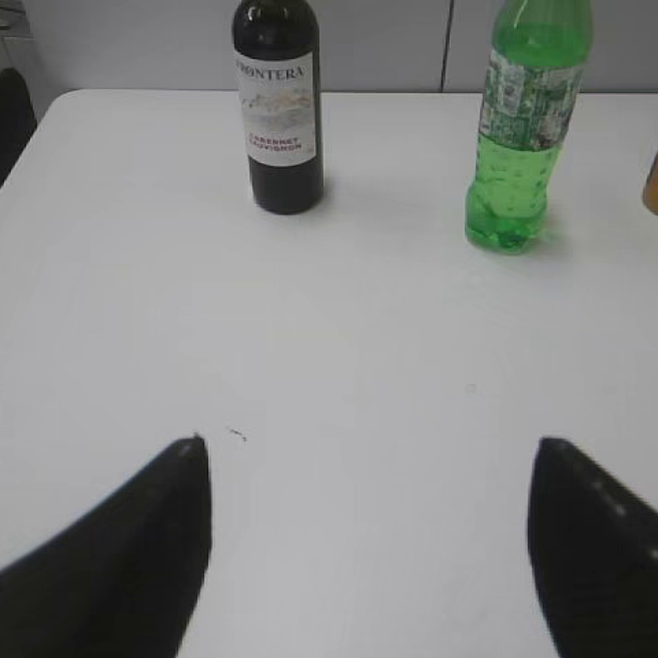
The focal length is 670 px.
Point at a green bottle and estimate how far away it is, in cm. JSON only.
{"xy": [513, 137], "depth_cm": 44.6}
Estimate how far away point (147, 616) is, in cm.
9.0
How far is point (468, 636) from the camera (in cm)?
32.6
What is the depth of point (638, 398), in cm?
42.5
